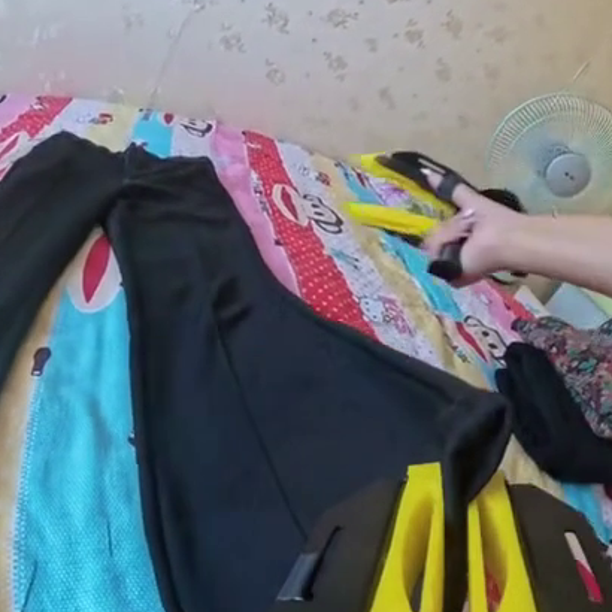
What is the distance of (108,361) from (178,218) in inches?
18.45

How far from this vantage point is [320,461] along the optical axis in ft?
1.875

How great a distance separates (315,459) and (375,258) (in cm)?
85.7

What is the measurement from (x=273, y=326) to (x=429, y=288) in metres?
0.686

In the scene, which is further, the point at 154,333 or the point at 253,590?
the point at 154,333

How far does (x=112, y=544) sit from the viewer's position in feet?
1.290

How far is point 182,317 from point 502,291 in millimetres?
1318

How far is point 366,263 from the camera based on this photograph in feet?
4.164

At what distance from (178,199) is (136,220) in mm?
190

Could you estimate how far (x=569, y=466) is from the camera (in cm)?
72.8

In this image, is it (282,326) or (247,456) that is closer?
(247,456)

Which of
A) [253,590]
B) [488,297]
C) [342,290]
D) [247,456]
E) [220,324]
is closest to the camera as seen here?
[253,590]

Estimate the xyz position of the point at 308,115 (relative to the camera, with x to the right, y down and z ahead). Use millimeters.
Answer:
(-46, -912, 2051)

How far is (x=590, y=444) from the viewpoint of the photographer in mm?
721

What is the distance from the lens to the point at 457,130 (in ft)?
7.173

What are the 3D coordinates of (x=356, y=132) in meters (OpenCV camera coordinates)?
(0.188, -0.876, 2.137)

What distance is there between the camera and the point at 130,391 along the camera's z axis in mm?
579

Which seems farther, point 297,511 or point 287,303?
point 287,303

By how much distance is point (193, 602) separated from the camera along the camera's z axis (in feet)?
1.161

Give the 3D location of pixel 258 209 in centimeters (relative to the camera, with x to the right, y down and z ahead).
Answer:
(-14.4, -28.1, 129.1)

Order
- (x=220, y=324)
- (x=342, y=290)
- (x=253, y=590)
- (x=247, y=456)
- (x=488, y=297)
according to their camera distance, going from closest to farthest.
(x=253, y=590) → (x=247, y=456) → (x=220, y=324) → (x=342, y=290) → (x=488, y=297)

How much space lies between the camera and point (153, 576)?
14.84 inches

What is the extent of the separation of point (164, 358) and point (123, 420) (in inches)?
4.70
